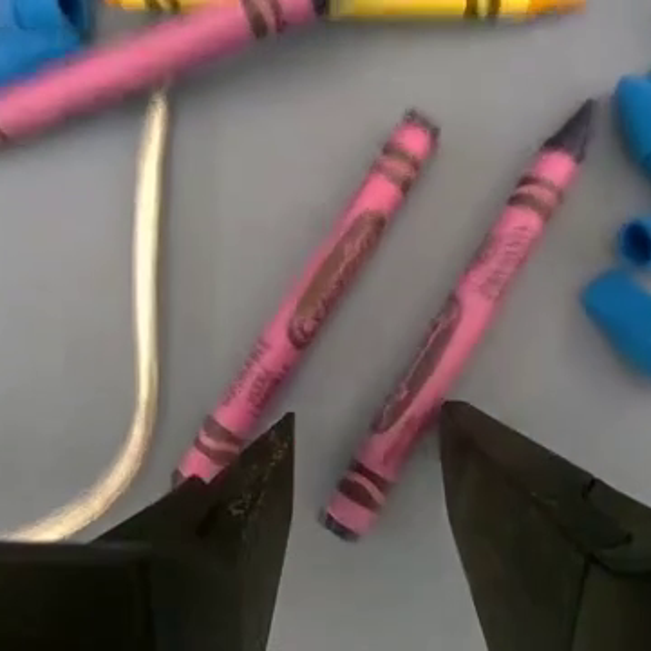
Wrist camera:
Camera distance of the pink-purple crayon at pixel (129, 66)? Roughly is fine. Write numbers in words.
eleven centimetres
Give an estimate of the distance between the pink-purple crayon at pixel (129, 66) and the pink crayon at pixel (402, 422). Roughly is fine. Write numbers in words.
eight centimetres
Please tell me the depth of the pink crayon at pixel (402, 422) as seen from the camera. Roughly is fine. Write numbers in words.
eleven centimetres
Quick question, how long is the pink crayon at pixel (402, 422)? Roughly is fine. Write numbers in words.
nine centimetres
